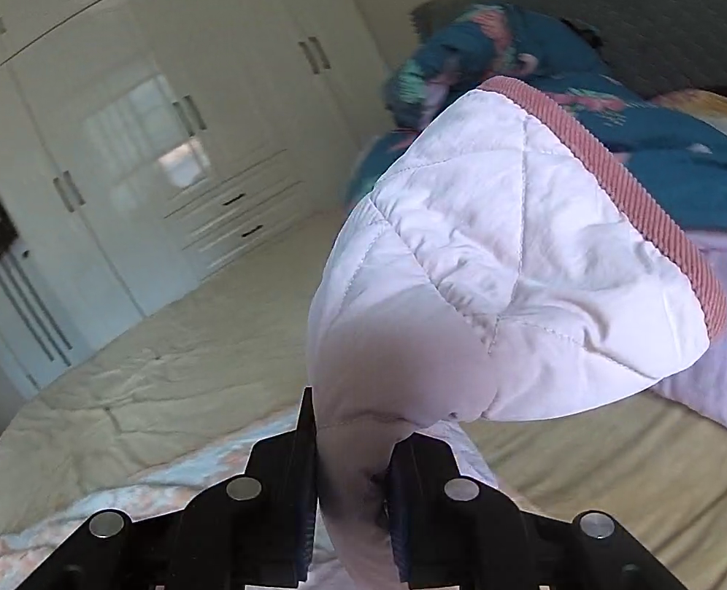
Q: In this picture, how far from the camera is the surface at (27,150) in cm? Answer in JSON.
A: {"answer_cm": 187}
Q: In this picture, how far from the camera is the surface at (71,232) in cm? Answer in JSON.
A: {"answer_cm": 209}
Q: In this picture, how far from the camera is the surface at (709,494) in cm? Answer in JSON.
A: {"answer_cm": 24}
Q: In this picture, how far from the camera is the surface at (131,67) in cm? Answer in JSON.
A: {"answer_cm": 196}
